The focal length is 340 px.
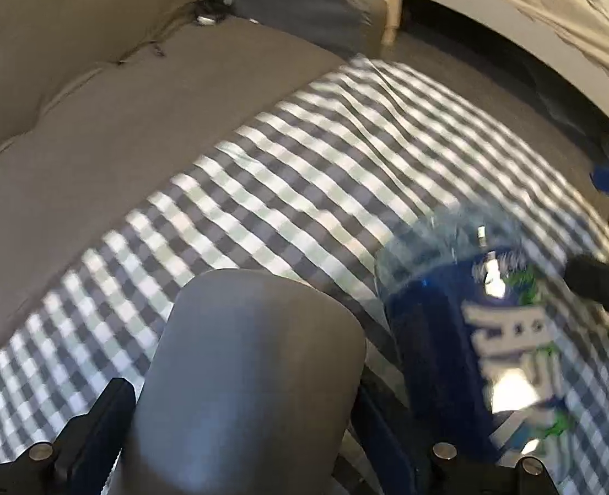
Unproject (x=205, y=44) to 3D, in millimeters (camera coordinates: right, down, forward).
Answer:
(-193, -463, 641)

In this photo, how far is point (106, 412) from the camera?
72mm

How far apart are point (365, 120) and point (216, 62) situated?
525mm

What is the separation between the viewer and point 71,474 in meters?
0.049

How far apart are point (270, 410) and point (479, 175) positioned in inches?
8.04

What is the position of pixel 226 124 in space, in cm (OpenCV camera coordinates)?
(-11.8, -20.1, 51.5)

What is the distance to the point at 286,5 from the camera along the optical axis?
0.622 metres

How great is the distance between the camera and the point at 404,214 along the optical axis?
182mm

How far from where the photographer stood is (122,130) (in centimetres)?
51.7

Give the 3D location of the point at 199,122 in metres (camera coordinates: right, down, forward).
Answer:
(-0.165, -0.212, 0.518)

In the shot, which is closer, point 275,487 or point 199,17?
point 275,487

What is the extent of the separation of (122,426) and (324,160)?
6.71 inches

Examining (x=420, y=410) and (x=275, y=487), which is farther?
(x=420, y=410)

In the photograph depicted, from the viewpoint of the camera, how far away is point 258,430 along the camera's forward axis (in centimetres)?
7.3

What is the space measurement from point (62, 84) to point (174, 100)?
13.54 inches

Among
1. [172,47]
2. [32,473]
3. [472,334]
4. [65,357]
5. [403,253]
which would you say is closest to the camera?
[32,473]

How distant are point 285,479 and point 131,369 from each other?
111 millimetres

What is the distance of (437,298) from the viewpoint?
10.6 centimetres

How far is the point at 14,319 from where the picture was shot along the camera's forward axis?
35.5 cm

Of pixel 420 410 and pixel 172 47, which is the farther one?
pixel 172 47

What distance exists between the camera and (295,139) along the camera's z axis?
8.22 inches

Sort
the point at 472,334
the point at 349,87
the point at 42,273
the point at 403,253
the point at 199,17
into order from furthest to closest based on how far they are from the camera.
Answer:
1. the point at 199,17
2. the point at 42,273
3. the point at 349,87
4. the point at 403,253
5. the point at 472,334

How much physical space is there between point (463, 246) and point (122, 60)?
84.7 cm
